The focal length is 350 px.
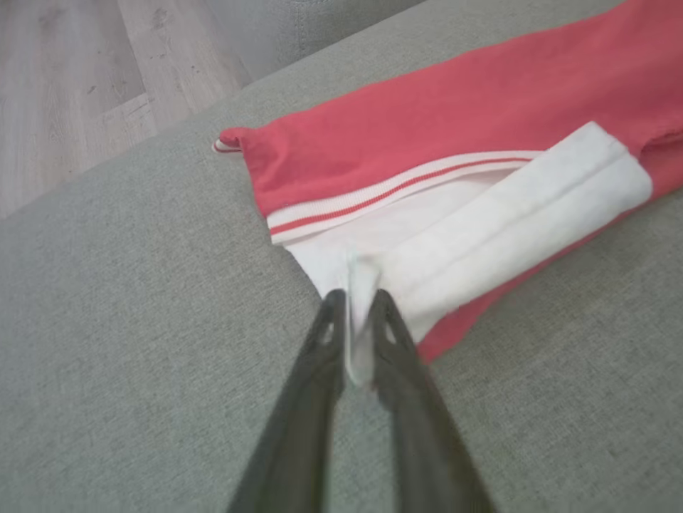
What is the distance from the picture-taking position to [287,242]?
0.528ft

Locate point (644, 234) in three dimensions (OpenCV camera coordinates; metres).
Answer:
(0.134, -0.010, 0.146)

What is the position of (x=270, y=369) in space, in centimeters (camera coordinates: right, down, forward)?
(-3.1, 5.0, 15.2)

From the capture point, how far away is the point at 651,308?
5.21 inches

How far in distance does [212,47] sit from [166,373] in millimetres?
1087

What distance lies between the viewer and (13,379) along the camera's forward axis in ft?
0.602

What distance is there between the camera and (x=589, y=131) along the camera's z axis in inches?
5.40

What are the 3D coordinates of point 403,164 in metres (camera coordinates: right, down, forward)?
(0.029, -0.043, 0.164)

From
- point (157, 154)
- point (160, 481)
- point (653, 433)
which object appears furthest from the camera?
point (157, 154)

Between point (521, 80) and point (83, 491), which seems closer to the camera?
point (83, 491)

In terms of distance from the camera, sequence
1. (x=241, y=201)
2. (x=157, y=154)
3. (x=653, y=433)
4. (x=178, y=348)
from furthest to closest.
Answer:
(x=157, y=154) > (x=241, y=201) > (x=178, y=348) > (x=653, y=433)

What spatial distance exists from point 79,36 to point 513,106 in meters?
1.547

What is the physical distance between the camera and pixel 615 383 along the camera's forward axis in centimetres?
12.4

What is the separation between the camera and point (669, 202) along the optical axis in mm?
150

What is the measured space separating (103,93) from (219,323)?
111.8cm

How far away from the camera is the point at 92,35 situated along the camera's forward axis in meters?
1.166

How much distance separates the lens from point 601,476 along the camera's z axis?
0.112 m

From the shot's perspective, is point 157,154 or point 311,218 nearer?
point 311,218

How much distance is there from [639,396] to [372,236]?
119mm

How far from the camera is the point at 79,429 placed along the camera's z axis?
160mm

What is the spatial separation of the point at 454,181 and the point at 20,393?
0.799 ft

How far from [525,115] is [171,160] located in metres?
0.221

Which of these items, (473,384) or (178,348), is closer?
(473,384)
